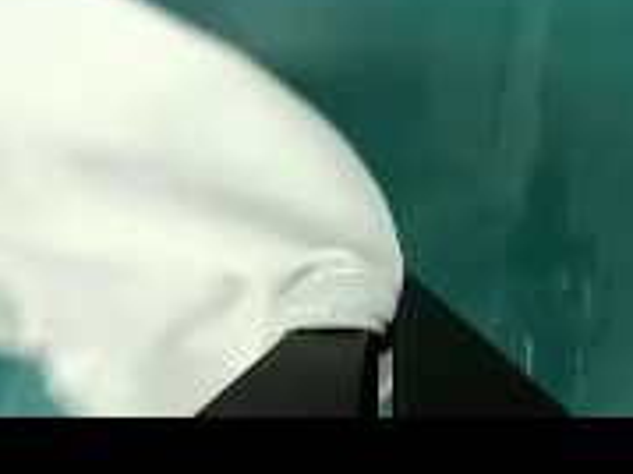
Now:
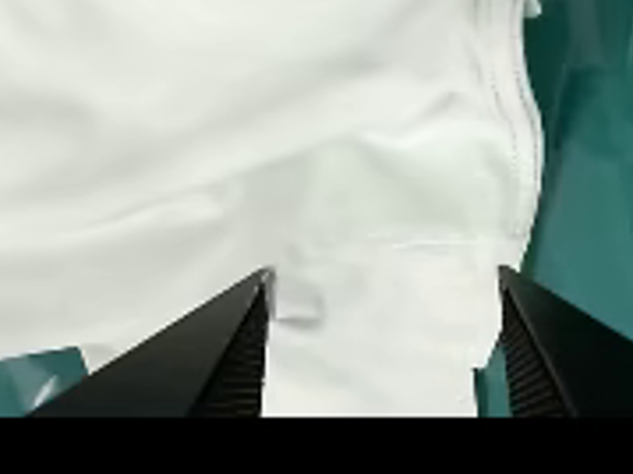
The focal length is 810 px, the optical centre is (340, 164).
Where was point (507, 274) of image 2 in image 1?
on the gripper
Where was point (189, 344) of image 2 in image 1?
on the gripper
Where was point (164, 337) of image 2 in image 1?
on the gripper
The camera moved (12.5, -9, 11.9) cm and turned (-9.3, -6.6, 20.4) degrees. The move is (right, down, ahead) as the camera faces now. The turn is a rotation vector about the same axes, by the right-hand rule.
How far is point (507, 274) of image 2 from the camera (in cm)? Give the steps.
Same point in image 1: it moves with the camera, so can't triangulate
Depth by eye ≈ 16.0 cm
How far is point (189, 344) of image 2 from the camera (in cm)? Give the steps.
Same point in image 1: it moves with the camera, so can't triangulate
Depth by eye ≈ 12.8 cm
